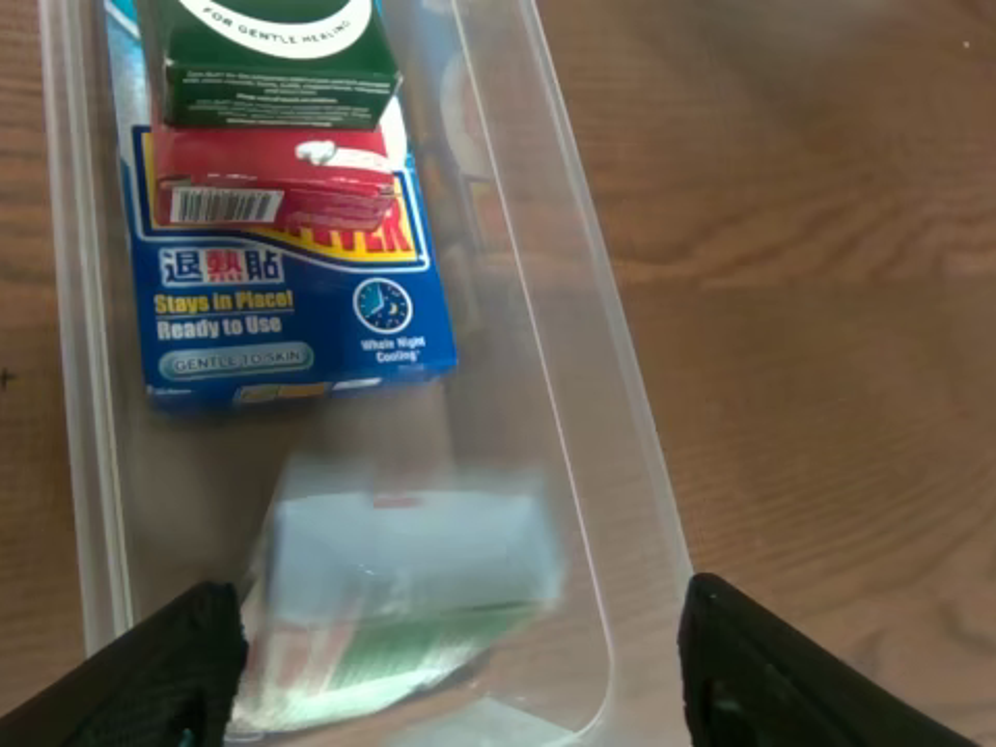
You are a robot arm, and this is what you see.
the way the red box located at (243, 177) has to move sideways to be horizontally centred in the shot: right.
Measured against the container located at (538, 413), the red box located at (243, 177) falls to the left in the image.
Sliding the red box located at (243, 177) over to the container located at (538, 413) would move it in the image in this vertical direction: down.
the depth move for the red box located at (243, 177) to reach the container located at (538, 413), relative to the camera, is farther
